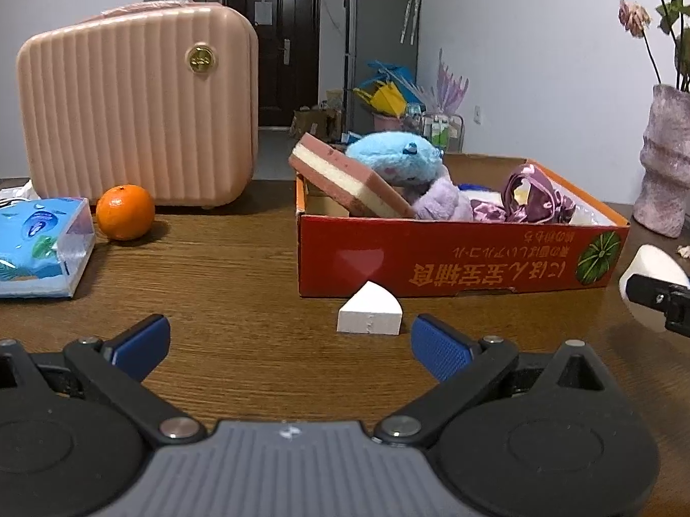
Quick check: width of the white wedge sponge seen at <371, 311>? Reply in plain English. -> Best guess: 1.6 inches.
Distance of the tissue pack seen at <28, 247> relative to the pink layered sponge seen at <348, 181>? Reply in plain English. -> 10.3 inches
